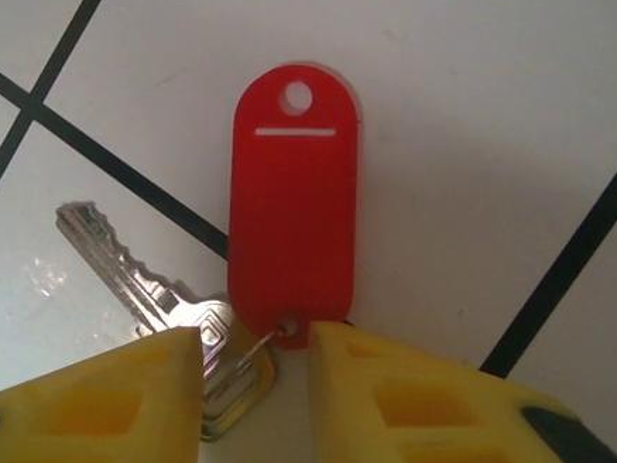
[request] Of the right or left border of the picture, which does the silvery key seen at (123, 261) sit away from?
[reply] Right
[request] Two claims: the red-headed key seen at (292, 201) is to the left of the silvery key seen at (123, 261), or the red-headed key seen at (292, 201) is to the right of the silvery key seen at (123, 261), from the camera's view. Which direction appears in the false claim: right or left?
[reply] Left
